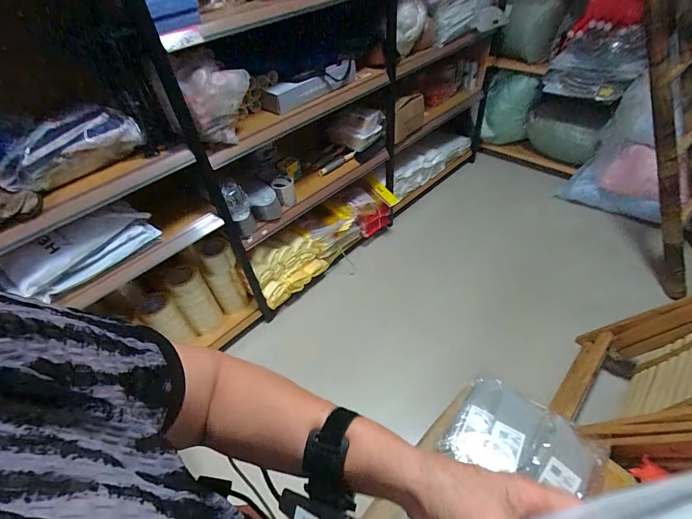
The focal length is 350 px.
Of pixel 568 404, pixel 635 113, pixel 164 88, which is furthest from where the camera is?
pixel 635 113

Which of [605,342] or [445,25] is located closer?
[605,342]

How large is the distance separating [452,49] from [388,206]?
2.589 feet

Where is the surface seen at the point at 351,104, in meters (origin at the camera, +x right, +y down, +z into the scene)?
(0.023, -0.683, 1.528)

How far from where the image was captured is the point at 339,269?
1879 millimetres

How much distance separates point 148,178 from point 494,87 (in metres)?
1.88

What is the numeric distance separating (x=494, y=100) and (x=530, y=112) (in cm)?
21.4

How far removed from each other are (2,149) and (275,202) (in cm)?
77.9

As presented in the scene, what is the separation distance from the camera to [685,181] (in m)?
1.56

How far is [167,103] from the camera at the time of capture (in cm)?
99.4

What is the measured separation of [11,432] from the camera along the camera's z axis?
15.4 centimetres

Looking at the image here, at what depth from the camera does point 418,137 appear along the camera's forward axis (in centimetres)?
178.5

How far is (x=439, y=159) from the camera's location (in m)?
2.13

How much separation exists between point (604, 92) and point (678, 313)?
48.01 inches

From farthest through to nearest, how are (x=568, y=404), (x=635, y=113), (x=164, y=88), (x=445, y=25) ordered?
(x=635, y=113) → (x=445, y=25) → (x=568, y=404) → (x=164, y=88)

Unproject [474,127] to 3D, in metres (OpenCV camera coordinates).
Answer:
(0.806, -0.828, 2.176)

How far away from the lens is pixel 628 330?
122.6 centimetres

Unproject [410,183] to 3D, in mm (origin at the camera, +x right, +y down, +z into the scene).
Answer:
(375, -445, 2023)

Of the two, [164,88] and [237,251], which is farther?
[237,251]

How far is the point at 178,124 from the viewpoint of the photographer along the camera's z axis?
3.405 feet

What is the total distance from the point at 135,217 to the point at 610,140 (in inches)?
85.98

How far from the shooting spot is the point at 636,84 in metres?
1.54

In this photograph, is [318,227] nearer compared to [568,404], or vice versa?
[568,404]
